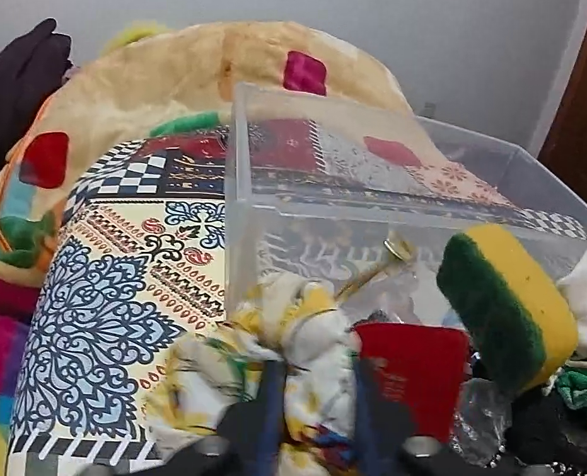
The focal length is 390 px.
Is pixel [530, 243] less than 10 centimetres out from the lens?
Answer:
no
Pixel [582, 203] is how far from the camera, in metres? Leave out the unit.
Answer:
0.231
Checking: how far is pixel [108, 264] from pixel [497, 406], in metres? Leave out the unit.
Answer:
0.203
